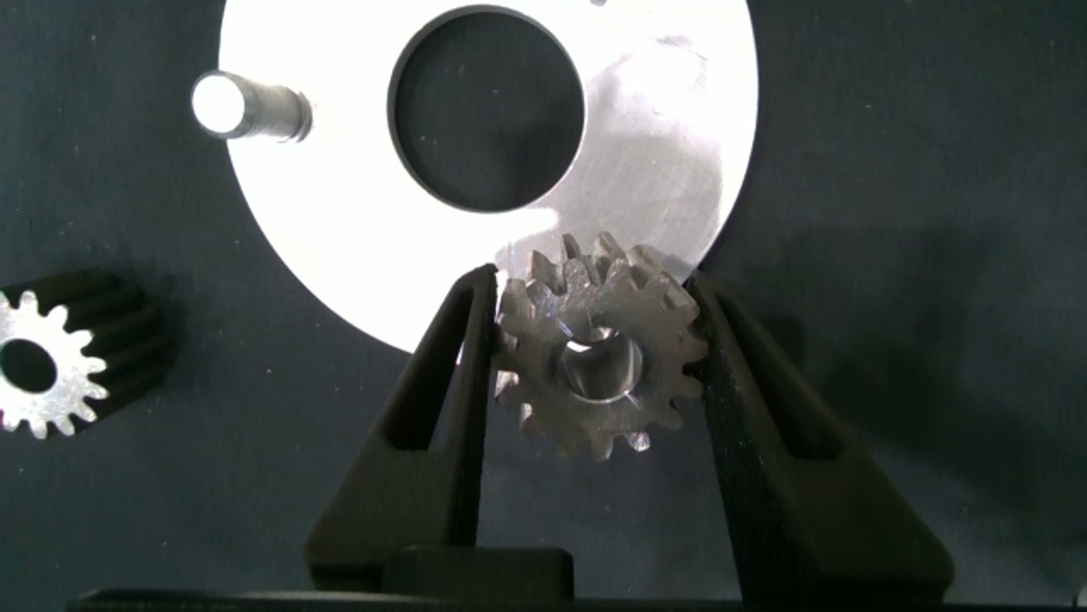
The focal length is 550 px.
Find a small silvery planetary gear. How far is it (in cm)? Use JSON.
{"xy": [602, 340], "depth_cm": 11.5}
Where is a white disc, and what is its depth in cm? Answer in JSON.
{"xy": [376, 243], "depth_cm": 15.0}
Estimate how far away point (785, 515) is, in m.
0.070
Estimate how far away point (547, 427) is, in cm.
11.1
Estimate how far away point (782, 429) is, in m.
0.089
